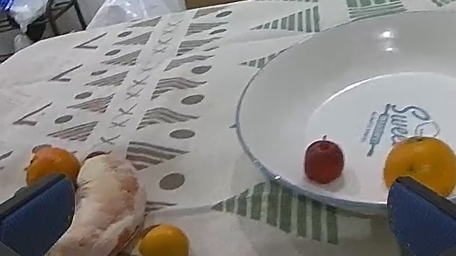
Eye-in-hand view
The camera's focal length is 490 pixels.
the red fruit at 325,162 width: 2.4 cm.
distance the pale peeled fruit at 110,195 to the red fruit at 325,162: 12.9 cm.
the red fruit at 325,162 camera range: 26.8 cm.
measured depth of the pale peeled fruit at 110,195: 28.3 cm.
